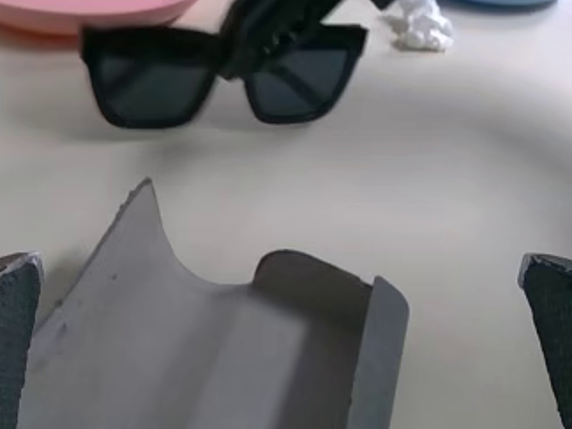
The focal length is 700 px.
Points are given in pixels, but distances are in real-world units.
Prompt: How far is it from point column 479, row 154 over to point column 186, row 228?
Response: Around 17.3 cm.

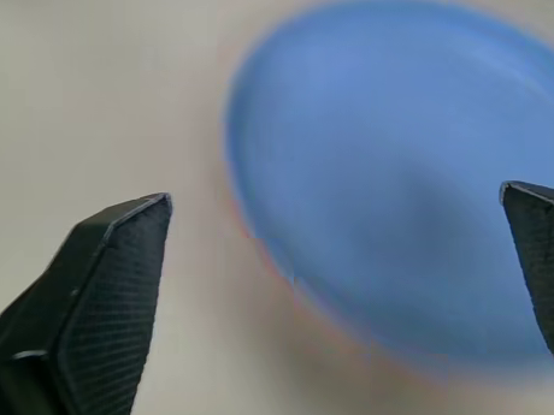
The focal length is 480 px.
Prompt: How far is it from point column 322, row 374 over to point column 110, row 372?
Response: Around 11.4 cm.

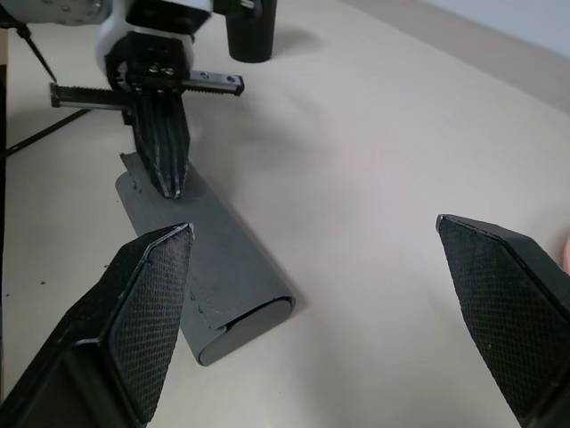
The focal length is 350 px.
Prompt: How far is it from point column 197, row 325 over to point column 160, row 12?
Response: Around 18.2 cm.

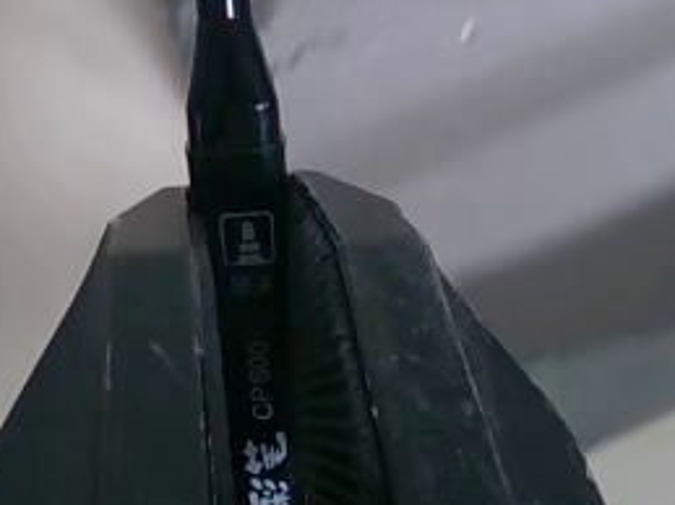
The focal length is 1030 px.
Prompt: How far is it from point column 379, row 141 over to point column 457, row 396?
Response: Around 15.8 cm.

